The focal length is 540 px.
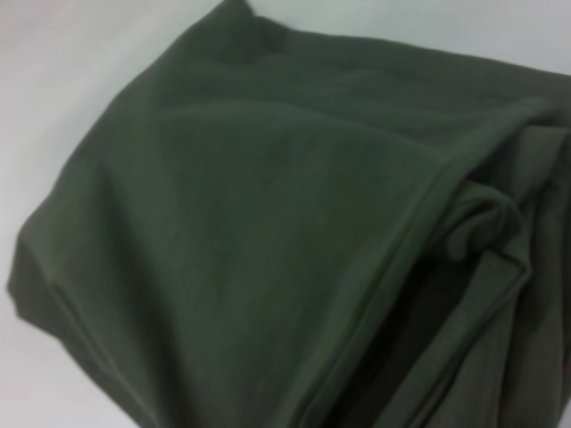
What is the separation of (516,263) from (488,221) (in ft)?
0.066

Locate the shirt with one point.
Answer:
(268,232)

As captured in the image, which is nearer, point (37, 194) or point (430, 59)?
point (430, 59)

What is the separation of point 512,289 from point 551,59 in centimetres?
13.2

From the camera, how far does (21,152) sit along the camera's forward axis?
41.9 centimetres

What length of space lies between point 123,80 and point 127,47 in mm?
41

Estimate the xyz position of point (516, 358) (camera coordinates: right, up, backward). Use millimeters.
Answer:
(86, -54, -208)

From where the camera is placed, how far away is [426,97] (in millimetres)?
293

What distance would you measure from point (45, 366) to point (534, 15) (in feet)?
1.087

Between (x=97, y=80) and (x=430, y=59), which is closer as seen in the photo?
(x=430, y=59)

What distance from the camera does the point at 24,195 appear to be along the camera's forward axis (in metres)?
0.387

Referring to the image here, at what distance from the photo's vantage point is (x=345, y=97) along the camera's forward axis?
12.14 inches

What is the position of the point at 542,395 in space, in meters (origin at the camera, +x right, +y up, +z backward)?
(0.092, -0.065, -0.198)

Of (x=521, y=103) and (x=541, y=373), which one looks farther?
(x=521, y=103)

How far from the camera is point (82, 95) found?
428 mm

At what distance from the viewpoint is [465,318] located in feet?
0.705

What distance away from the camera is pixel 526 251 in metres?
0.220

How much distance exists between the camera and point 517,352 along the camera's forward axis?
0.209 meters
